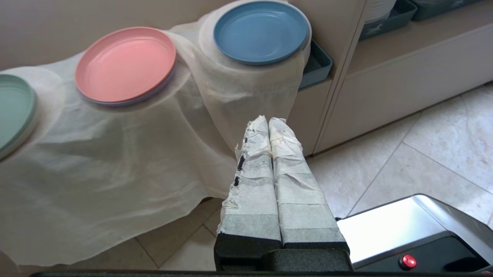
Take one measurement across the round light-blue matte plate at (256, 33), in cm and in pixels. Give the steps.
Real size ≈ 19.7 cm
Endpoints: (213, 33), (307, 33)
Size in pixels = 307 - 213 = 94 px
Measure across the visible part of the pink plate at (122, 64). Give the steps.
Real size ≈ 19.6 cm
Endpoints: (75, 79), (175, 49)
Size in pixels = √((175 - 75)² + (79 - 49)²) = 104 px
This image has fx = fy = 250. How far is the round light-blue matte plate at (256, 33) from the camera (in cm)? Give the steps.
Depth = focal length · real size / size in pixels = 250 · 19.7 / 94 = 52.4 cm
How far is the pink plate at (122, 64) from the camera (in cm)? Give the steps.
Depth = focal length · real size / size in pixels = 250 · 19.6 / 104 = 47.1 cm
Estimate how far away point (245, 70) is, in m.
0.492
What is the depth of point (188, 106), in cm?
48.4
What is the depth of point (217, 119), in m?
0.512
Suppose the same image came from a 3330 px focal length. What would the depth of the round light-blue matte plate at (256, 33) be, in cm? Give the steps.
Depth = focal length · real size / size in pixels = 3330 · 19.7 / 94 = 697.9 cm
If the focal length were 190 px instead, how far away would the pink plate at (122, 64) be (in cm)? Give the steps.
Depth = focal length · real size / size in pixels = 190 · 19.6 / 104 = 35.8 cm
